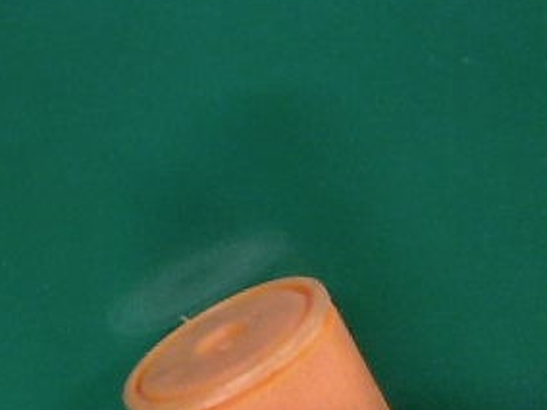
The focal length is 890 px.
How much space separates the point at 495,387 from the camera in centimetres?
21.1

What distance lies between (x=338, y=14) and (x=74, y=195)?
67 millimetres

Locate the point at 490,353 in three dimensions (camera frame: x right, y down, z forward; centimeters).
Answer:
(4.8, 3.3, 20.9)

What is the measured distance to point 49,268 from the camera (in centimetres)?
18.9

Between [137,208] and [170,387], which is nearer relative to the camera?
[170,387]

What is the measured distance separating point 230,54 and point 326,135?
27mm

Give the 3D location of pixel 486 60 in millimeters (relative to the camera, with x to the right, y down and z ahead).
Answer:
(45, -31, 196)

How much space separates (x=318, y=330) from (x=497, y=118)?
66 mm

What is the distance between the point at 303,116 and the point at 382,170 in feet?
0.07

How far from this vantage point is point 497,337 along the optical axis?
209 millimetres

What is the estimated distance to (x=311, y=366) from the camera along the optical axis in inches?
6.44

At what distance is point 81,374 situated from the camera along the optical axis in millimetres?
194

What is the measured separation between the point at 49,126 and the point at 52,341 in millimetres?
47

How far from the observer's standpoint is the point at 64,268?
189 mm

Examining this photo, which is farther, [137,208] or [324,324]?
[137,208]

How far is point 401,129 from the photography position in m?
0.20

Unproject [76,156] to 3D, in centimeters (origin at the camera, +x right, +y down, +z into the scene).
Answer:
(-4.1, -1.0, 18.5)

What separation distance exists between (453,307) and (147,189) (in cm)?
7.3

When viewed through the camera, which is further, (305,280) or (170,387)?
(305,280)

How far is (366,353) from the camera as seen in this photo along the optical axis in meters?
0.20

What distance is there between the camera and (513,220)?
0.669 ft
